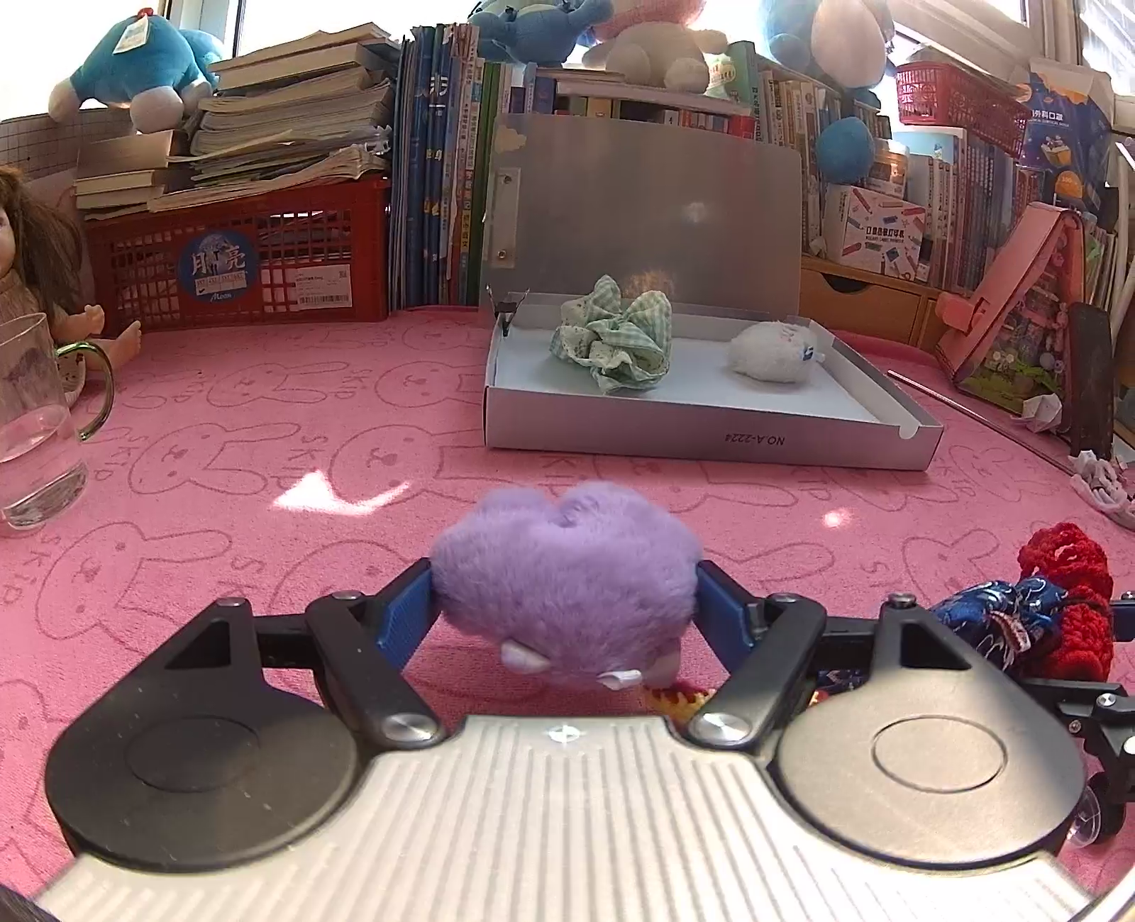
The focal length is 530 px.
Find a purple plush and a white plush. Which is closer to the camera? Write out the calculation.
Purple plush: pixel (585, 584), depth ≈ 12.2 cm
White plush: pixel (778, 353), depth ≈ 38.6 cm
Comparison: 12.2 < 38.6
Closer: purple plush
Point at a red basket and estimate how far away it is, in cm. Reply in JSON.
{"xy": [301, 254], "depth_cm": 44.4}
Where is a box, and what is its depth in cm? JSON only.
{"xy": [872, 232], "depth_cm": 49.9}
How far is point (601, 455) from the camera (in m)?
0.287
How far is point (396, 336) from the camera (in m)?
0.442
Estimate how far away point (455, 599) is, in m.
0.129
